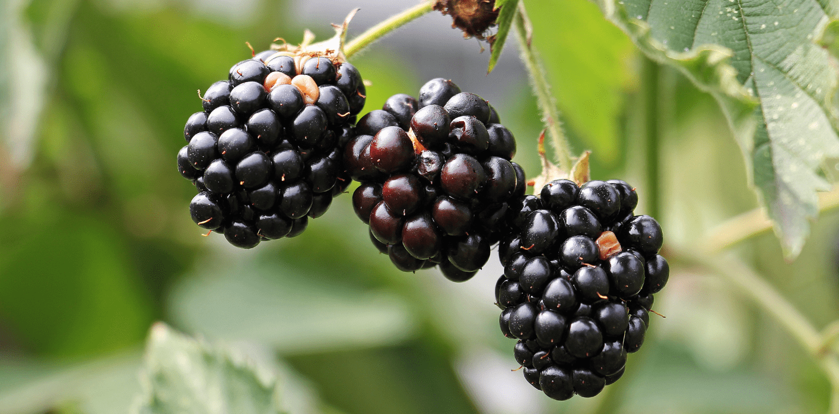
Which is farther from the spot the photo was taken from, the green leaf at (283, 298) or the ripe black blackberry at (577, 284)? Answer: The green leaf is farther.
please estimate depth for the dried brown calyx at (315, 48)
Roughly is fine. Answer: 117 mm.
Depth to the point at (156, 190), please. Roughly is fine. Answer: It's about 220 mm away.
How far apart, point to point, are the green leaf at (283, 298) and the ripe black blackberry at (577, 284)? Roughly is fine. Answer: My estimate is 116 mm.
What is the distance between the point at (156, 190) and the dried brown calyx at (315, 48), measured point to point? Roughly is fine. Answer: approx 115 mm
